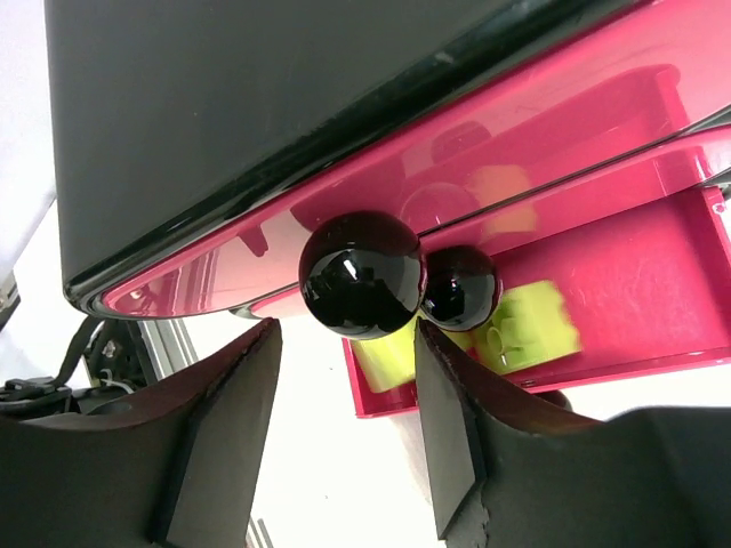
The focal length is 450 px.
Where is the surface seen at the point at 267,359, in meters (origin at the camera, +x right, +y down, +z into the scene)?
(-0.029, 0.023, 0.131)

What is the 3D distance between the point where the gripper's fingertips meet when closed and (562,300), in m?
0.102

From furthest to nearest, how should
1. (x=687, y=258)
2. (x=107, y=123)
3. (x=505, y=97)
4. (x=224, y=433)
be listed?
(x=687, y=258) > (x=107, y=123) > (x=224, y=433) > (x=505, y=97)

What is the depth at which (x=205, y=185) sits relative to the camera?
0.090 meters

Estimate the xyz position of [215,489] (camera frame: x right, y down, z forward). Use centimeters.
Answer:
(-3.0, 4.1, 8.7)

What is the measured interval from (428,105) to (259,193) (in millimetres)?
36

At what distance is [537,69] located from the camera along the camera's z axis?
6.5 centimetres

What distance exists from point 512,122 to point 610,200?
0.078m

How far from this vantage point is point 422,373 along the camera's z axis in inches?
5.25

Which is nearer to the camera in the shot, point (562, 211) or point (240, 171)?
point (240, 171)

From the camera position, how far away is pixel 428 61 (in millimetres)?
64

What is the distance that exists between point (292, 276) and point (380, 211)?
0.050 m

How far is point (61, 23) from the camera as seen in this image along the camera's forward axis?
13.2 centimetres

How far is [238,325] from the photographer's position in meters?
0.348

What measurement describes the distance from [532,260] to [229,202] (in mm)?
171

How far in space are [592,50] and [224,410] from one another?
9.0 cm

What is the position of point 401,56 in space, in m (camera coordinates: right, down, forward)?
(0.005, -0.033, 0.066)

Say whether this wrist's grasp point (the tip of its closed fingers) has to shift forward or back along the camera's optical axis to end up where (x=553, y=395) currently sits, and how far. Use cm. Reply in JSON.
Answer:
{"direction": "forward", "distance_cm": 3.8}

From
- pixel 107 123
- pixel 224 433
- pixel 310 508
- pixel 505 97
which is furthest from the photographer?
pixel 310 508

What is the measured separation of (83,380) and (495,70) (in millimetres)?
470

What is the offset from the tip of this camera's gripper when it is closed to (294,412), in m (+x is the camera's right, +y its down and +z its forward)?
(-0.044, 0.075, 0.162)

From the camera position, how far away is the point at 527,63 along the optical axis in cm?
6.3

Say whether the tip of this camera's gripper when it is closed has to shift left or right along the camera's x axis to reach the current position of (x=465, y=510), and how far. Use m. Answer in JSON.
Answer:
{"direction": "right", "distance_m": 0.024}

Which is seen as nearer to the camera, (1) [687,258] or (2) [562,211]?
(2) [562,211]

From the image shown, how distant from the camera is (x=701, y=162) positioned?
0.120 metres

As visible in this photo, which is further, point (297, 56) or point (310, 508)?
point (310, 508)

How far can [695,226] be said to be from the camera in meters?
0.175
